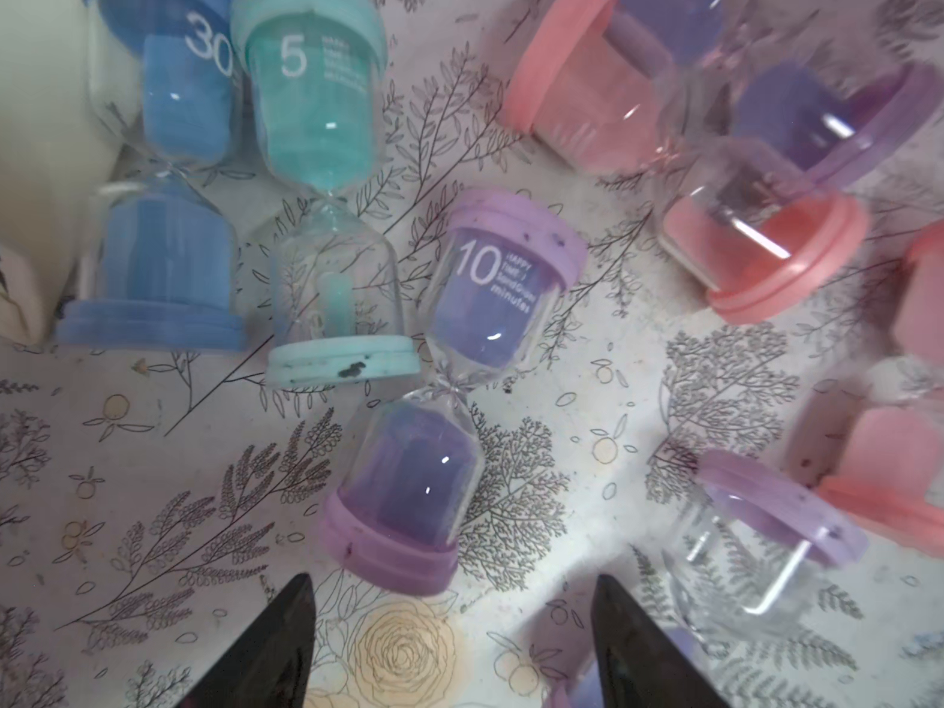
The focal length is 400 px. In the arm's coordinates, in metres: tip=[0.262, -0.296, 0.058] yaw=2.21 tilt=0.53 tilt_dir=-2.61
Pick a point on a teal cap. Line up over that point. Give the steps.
Teal cap: pixel (354, 352)
Going straight down, the gripper lands at: (456, 566)
Offset right in the image: about -0.026 m
Offset up in the image: about 0.053 m
Image right, in the arm's axes = (cos(yaw), sin(yaw)) = (cos(2.21), sin(2.21)) = (-0.597, 0.803)
Image up, in the arm's axes = (-sin(yaw), cos(yaw)) = (-0.803, -0.597)
Move = offset right * image right + offset up * image up = -0.026 * (-0.597, 0.803) + 0.053 * (-0.803, -0.597) = (-0.027, -0.053) m
Goal = tip + move = (0.262, -0.296) + (-0.027, -0.053) = (0.235, -0.349) m
Length of the move = sqrt((-0.027)^2 + (-0.053)^2) = 0.059 m
Already lined up (within 0.02 m)? 0.059 >= 0.02, so no
